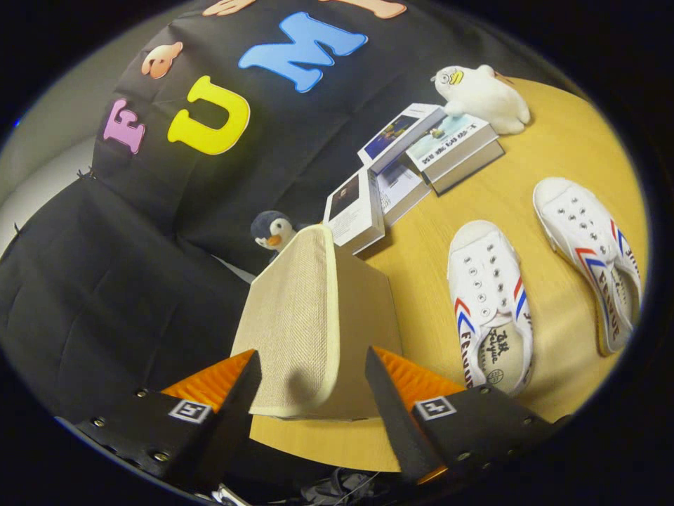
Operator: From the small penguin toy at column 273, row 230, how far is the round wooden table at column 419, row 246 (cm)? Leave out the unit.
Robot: 32.6
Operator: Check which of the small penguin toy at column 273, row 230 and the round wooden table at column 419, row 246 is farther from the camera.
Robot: small penguin toy
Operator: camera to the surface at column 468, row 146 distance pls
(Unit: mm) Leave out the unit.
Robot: 295
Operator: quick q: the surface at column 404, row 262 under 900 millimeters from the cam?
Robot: yes
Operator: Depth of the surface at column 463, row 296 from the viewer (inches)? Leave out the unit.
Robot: 8.4
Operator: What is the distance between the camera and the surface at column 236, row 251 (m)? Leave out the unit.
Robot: 1.045
